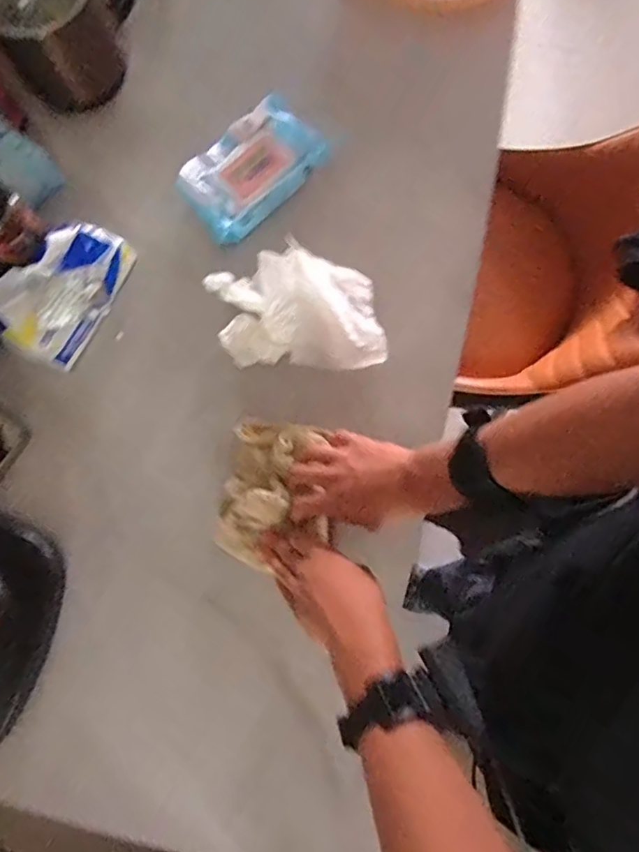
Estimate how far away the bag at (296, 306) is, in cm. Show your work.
Edges: (203, 287), (373, 288)
Physical size ≈ 19.7 cm
Apparent size = √((373 - 203)² + (288 - 287)²) = 170 px
Focal length ≈ 560 px
Depth = focal length · physical size / apparent size = 560 · 19.7 / 170 = 64.9 cm
